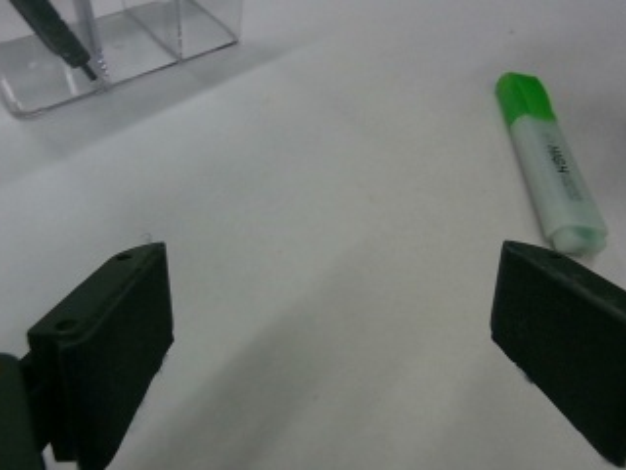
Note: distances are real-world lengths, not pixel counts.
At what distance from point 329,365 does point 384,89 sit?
16.5cm

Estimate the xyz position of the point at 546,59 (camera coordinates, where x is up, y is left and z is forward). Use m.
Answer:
(0.122, -0.162, 0.298)

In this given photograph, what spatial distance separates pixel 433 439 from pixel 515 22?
0.31m

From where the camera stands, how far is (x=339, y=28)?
274 mm

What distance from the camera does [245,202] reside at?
18.0 centimetres

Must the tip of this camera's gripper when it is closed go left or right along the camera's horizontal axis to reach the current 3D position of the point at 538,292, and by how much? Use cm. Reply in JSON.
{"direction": "right", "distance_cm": 3.8}

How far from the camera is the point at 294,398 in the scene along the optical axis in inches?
5.46

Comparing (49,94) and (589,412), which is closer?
(589,412)

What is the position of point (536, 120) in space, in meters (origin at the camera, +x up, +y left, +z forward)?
(0.061, -0.119, 0.228)

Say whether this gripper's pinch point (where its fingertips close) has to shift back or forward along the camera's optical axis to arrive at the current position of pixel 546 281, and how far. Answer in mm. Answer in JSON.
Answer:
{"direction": "back", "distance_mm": 32}

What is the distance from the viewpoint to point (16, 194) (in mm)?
162

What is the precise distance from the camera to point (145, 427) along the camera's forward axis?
0.410 ft

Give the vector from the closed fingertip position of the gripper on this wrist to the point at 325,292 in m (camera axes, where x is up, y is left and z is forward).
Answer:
(-0.014, 0.001, 0.049)

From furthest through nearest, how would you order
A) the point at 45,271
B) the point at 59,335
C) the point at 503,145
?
1. the point at 503,145
2. the point at 45,271
3. the point at 59,335

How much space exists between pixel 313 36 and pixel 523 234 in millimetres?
169

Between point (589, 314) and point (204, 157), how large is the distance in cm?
15.9

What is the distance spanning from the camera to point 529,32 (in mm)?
316

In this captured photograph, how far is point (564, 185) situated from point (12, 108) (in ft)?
0.82

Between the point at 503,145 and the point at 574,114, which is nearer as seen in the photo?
the point at 503,145

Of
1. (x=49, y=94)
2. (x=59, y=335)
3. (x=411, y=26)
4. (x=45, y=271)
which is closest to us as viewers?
(x=59, y=335)

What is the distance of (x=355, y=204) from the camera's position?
19.1cm

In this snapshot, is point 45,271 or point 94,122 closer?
point 45,271

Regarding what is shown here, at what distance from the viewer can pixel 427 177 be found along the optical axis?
0.21 m

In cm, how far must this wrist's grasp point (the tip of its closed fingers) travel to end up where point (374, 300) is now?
5.7

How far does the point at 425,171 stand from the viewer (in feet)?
0.70

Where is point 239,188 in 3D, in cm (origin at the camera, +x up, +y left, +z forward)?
(2.0, 3.2, 18.4)

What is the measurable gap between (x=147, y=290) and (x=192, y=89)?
165 millimetres
